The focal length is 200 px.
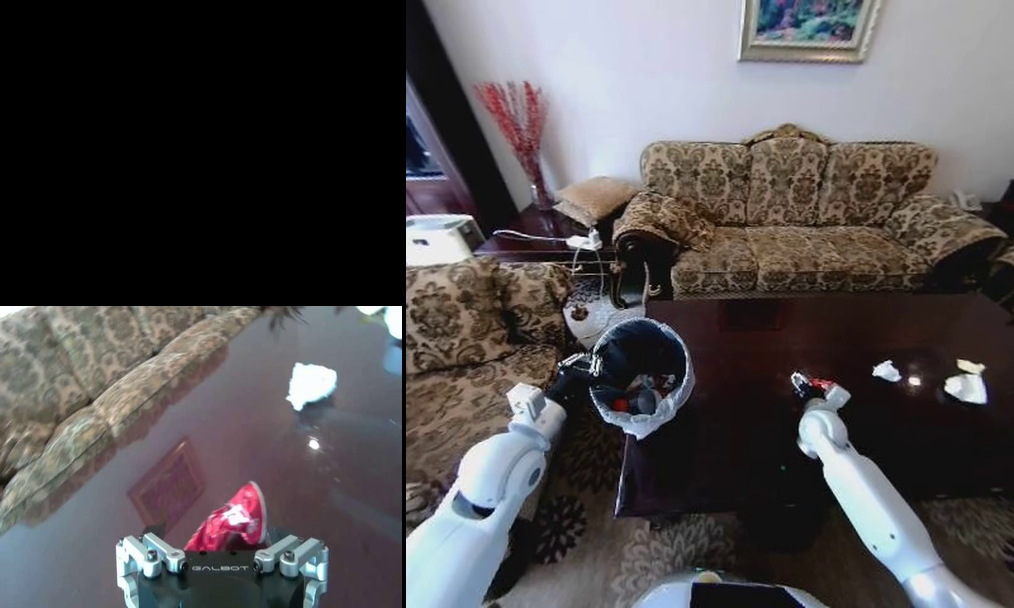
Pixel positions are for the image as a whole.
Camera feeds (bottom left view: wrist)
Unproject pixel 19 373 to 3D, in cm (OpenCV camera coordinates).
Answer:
(-107.6, -38.0, 118.6)

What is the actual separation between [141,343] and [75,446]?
850 mm

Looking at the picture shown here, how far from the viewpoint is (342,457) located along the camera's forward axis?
0.886 ft

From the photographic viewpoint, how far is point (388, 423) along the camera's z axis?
276 millimetres

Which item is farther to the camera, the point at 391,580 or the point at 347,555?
the point at 347,555

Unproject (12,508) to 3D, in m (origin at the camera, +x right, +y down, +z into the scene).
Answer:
(-0.776, 0.149, 0.820)

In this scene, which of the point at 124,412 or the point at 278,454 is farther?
the point at 124,412

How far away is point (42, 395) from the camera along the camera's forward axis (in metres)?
1.245

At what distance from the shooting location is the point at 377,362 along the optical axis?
0.367 m

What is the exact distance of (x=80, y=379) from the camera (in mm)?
1350

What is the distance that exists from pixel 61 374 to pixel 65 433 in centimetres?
42.5

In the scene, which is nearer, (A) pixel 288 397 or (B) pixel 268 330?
(A) pixel 288 397

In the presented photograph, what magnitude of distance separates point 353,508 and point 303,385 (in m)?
0.195

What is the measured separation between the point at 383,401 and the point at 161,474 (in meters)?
0.378

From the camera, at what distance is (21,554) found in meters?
0.423

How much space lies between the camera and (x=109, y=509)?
40.3cm

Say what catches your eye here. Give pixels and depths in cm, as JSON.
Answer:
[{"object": "red-and-white wrapper", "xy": [233, 522], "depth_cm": 19.8}]

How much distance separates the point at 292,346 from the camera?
54.3 centimetres
